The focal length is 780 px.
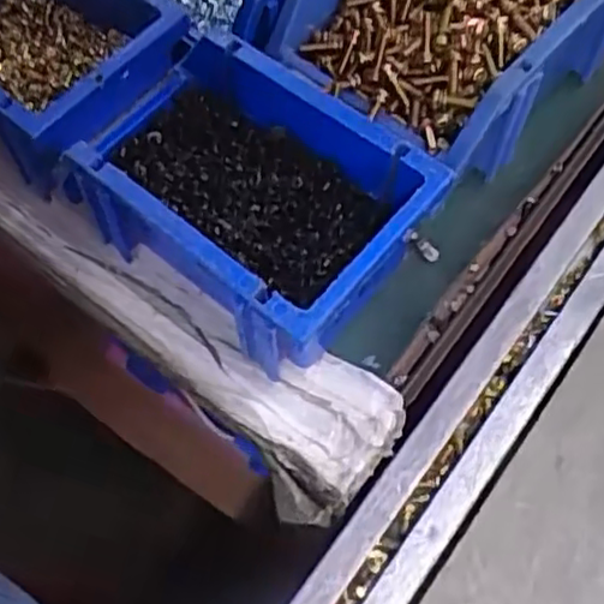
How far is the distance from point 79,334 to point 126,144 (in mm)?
369

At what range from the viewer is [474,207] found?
1.286 feet

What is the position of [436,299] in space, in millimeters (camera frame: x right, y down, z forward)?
(64, -1, 375)

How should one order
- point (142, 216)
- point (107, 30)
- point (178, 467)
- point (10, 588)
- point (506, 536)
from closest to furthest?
point (142, 216), point (506, 536), point (107, 30), point (10, 588), point (178, 467)

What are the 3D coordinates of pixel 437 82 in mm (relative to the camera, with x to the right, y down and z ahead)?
(64, -103, 363)

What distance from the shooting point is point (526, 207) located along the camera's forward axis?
1.296ft

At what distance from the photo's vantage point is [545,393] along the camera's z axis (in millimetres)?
382

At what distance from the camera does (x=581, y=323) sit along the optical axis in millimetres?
396

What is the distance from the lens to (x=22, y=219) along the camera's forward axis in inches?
15.52

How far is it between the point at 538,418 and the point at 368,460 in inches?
3.54

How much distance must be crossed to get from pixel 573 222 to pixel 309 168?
0.501ft

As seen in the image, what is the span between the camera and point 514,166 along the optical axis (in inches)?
15.93

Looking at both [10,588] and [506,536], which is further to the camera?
[10,588]

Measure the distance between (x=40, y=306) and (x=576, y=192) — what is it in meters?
0.517

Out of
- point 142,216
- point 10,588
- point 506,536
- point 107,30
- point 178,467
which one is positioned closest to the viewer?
point 142,216

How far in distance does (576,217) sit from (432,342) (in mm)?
116

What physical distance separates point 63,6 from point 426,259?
0.248 metres

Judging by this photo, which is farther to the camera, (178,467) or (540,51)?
(178,467)

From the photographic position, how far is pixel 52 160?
0.345 metres

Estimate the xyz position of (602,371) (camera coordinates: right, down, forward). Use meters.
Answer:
(0.144, 0.033, 0.385)

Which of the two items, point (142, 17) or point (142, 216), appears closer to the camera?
point (142, 216)

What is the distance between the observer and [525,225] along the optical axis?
0.395 meters

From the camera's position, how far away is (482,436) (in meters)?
0.377
